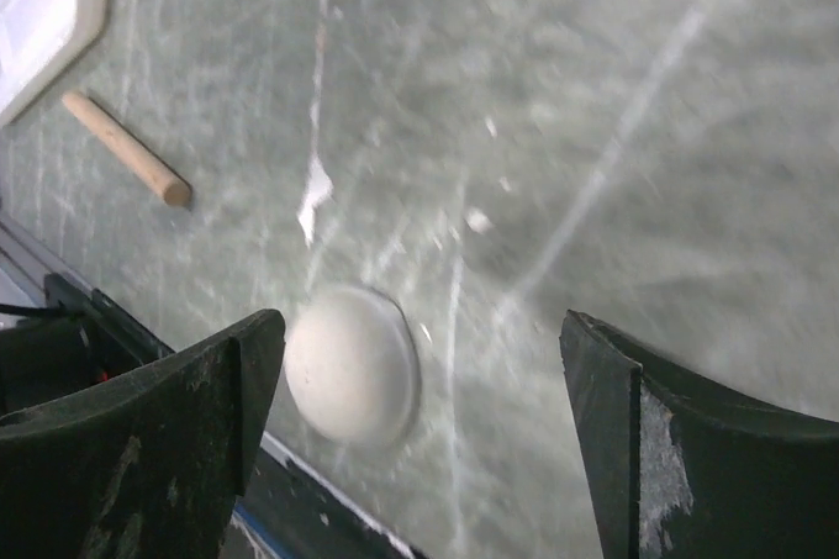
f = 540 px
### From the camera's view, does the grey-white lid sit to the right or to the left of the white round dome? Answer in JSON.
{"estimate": "left"}

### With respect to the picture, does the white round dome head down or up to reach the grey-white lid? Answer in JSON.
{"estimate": "up"}

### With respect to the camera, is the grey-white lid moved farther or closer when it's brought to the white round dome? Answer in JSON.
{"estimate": "closer"}

